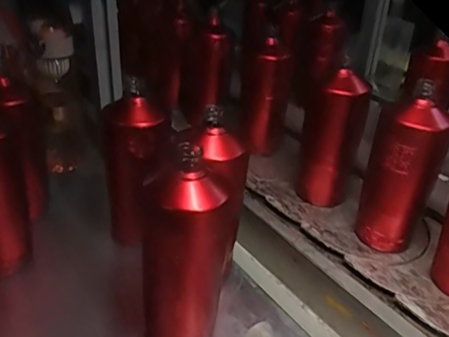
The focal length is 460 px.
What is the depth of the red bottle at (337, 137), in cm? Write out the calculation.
Opposite edges: (349, 67), (309, 203)
Real size ≈ 20.2 cm
Size in pixels = √((349 − 309)² + (203 − 67)²) = 142 px
Depth = focal length × real size ÷ size in pixels = 460 × 20.2 ÷ 142 = 65.4 cm
